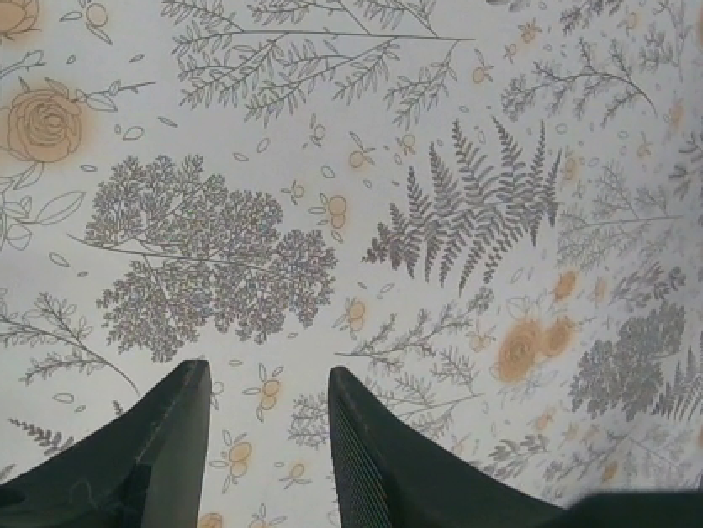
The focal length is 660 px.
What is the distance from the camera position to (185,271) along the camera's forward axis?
280mm

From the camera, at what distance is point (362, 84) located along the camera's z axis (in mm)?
314

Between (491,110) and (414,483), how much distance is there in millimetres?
320

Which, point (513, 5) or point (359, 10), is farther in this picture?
point (513, 5)

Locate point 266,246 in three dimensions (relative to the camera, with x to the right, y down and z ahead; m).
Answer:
(-0.039, -0.008, 0.303)

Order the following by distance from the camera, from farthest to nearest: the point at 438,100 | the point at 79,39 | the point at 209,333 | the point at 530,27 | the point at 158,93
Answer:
1. the point at 530,27
2. the point at 438,100
3. the point at 209,333
4. the point at 158,93
5. the point at 79,39

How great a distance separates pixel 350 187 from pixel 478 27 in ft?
0.35

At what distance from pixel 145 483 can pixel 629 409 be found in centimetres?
57.2

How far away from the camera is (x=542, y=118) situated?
15.82 inches

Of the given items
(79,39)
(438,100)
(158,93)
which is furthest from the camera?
(438,100)

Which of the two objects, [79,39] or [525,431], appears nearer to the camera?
[79,39]

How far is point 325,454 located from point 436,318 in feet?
0.33

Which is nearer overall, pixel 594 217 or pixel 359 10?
pixel 359 10

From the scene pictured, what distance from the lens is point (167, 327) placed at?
281 millimetres

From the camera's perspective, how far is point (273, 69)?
283 mm

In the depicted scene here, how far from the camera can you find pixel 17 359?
0.796 feet

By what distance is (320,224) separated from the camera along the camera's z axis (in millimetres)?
320

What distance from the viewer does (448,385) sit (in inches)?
16.35

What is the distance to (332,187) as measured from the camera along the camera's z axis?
31.9cm

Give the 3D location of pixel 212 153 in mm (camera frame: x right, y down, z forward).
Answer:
(-58, -46, 274)

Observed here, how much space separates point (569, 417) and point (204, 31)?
402 mm

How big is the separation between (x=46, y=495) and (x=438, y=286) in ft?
1.07

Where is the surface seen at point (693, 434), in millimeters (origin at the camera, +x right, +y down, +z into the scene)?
(333, 168, 679)
